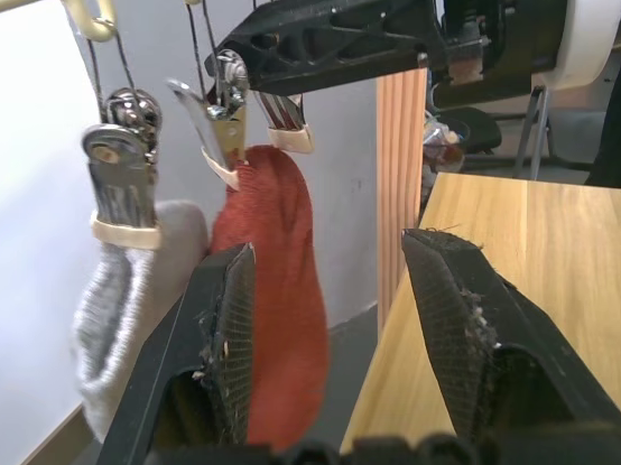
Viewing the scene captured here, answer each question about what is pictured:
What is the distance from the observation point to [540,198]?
0.45m

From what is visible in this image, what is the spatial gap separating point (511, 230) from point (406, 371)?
197 mm

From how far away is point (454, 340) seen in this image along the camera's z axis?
0.250ft

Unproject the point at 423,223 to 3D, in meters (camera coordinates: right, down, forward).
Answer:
(0.111, -0.009, 0.439)

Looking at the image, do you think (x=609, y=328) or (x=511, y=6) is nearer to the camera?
(x=511, y=6)

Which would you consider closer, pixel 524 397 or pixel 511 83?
pixel 524 397

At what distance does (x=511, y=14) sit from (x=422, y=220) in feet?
1.11

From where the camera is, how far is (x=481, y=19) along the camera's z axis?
11.8 cm

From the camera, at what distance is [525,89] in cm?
13.1

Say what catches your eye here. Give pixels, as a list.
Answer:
- hanging red sock [280, 297]

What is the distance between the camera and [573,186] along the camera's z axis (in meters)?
0.46

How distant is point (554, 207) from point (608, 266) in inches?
3.52

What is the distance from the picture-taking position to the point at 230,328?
0.08 metres

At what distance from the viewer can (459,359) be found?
0.07m

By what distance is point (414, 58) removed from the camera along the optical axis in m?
0.12

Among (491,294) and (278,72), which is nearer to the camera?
(491,294)

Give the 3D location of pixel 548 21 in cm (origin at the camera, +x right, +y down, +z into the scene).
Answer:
(6.2, -5.5, 11.4)
